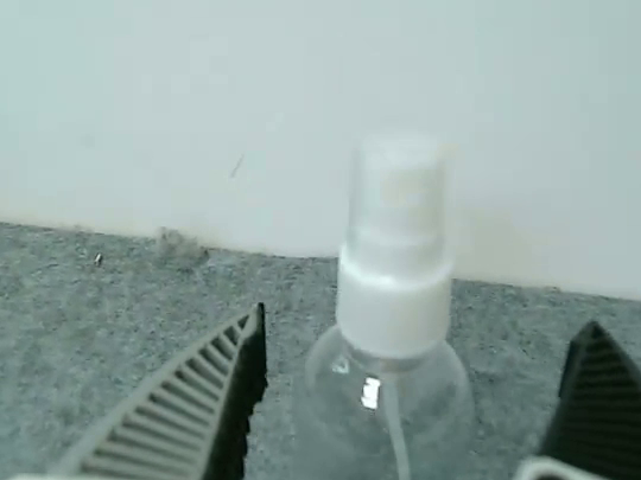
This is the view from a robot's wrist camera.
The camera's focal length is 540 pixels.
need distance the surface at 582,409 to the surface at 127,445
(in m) 0.068
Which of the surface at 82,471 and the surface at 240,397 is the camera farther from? surface at 240,397
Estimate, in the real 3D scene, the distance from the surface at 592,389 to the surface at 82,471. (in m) 0.077
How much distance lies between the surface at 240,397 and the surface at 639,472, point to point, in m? 0.063
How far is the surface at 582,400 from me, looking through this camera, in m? 0.084
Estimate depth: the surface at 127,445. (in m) 0.082
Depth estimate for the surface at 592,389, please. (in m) 0.085
